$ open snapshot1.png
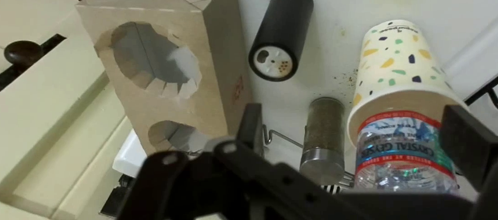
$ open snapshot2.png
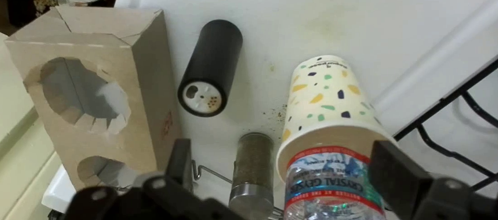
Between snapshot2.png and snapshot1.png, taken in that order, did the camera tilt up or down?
down
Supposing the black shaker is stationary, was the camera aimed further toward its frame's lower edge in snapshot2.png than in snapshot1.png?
no
